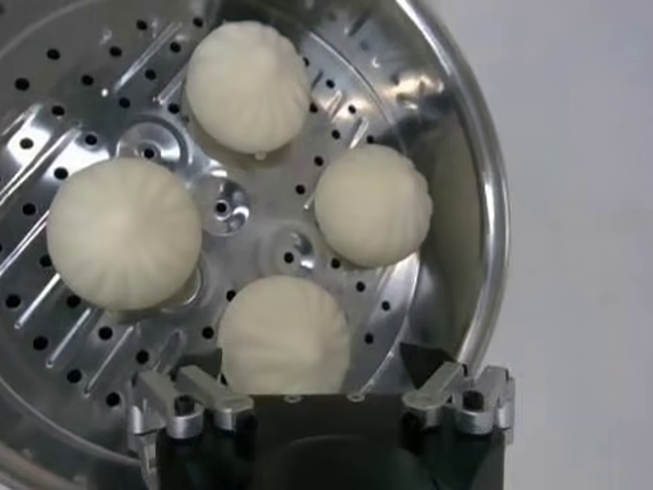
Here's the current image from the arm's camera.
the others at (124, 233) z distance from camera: 181mm
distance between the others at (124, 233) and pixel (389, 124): 187mm
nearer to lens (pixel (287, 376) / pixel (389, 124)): pixel (287, 376)
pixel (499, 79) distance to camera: 390mm
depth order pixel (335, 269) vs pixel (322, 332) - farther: pixel (335, 269)
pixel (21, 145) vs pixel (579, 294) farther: pixel (579, 294)
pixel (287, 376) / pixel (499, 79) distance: 314mm
